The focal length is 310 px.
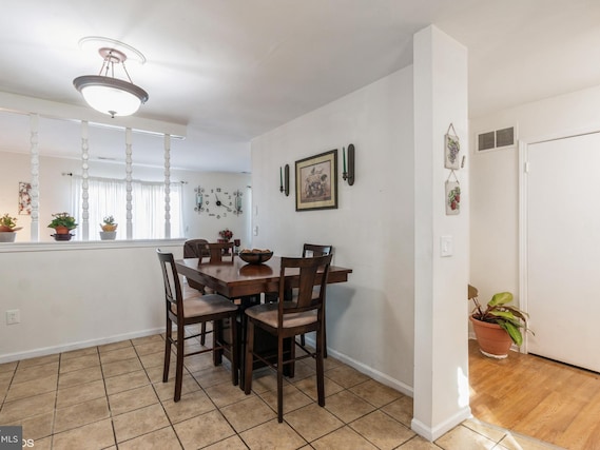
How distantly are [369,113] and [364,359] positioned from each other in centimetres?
198

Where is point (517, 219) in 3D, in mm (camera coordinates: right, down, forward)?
(2015, -50, 2948)

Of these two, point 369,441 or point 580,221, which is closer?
point 369,441

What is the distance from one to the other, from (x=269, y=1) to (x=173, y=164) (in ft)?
16.0

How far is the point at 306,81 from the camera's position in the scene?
7.94 feet

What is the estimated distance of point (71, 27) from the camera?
1.70m

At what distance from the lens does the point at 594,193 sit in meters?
2.55

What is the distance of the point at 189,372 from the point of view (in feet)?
7.82

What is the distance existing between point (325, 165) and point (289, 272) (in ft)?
4.01

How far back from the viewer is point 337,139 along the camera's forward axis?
9.05ft

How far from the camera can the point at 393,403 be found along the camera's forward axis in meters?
2.07

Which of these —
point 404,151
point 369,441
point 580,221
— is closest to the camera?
point 369,441

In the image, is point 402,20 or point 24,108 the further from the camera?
point 24,108

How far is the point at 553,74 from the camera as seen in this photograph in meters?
2.32

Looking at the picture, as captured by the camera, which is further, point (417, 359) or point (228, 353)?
point (228, 353)

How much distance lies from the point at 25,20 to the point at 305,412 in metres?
2.80

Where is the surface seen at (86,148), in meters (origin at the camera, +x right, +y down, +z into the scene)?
(-2.08, -0.75, 2.90)

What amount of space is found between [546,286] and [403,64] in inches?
89.4

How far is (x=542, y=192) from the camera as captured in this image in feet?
9.19

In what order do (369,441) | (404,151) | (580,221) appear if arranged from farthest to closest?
(580,221), (404,151), (369,441)

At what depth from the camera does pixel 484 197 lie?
317cm

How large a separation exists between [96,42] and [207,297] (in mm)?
1867

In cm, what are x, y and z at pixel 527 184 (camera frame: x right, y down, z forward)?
(206, -36, 288)
